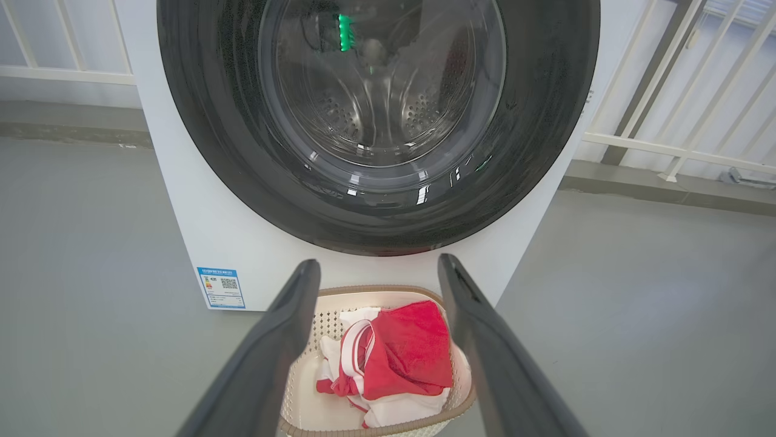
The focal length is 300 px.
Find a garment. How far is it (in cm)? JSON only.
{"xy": [386, 369], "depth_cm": 38.2}
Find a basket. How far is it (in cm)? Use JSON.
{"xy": [319, 414], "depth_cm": 44.1}
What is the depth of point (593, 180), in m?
1.18
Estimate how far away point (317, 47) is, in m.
0.34
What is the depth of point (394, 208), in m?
0.42
